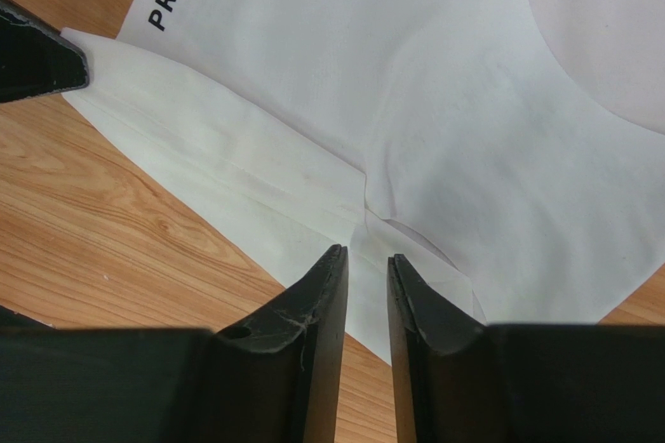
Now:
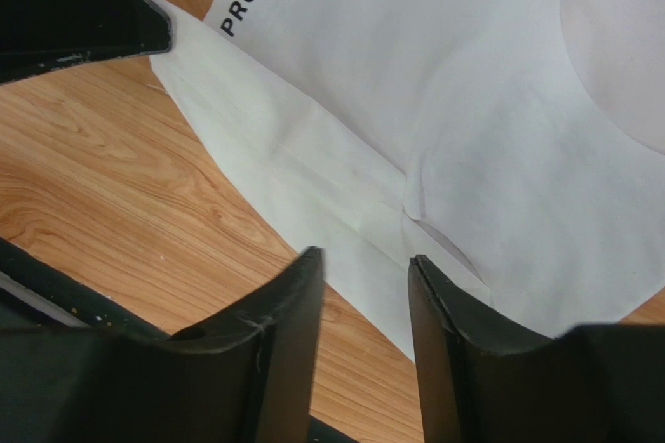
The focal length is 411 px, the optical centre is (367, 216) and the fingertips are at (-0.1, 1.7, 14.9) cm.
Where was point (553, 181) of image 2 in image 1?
[532, 165]
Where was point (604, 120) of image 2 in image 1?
[581, 95]
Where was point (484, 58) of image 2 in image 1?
[446, 36]
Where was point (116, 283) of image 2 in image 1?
[56, 309]
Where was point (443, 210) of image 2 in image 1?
[415, 207]
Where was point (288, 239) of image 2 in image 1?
[244, 248]
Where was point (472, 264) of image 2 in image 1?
[451, 261]
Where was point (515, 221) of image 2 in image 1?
[494, 212]
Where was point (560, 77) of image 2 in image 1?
[530, 50]
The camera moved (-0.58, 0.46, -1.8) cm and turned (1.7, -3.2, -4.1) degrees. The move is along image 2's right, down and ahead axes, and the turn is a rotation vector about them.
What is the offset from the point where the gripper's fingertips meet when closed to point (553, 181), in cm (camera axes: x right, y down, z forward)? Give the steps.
Match in image 1: (532, 165)
Lens distortion: small
With the camera's turn undone = (532, 165) rotated by (-1.7, 3.2, 4.1) degrees = (562, 189)
Disparity in x = 562 - 553 = 9 px, too small to triangulate
Depth by eye ~ 16.6 cm
Right of the camera = (x - centre x) * depth / focal length = (553 - 367) * 16.6 / 411 = 7.5 cm
Down from the camera = (y - centre y) * depth / focal length = (181 - 216) * 16.6 / 411 = -1.4 cm
From the fingertips = (right, down, depth) - fingertips = (7.5, -1.4, 16.6) - (-0.1, 1.7, 14.9) = (7.6, -3.1, 1.7) cm
Is that point where the fingertips would close? no
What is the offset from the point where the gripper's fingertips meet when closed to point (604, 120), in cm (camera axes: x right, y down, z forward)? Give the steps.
Match in image 1: (581, 95)
Lens distortion: small
With the camera's turn undone = (581, 95) rotated by (-1.7, 3.2, 4.1) degrees = (617, 121)
Disparity in x = 617 - 604 = 13 px
Pixels from centre = 617 - 367 = 250 px
Depth = (focal length * move right - pixels from centre * move ahead) / disparity = (411 * (-0.58) - 250 * (-1.8)) / 13 = (-238.38 - (-450)) / 13 = 211.62 / 13 = 16.3 cm
Right of the camera = (x - centre x) * depth / focal length = (604 - 367) * 16.3 / 411 = 9.4 cm
Down from the camera = (y - centre y) * depth / focal length = (120 - 216) * 16.3 / 411 = -3.8 cm
From the fingertips = (right, down, depth) - fingertips = (9.4, -3.8, 16.3) - (-0.1, 1.7, 14.9) = (9.5, -5.5, 1.4) cm
Is that point where the fingertips would close? no
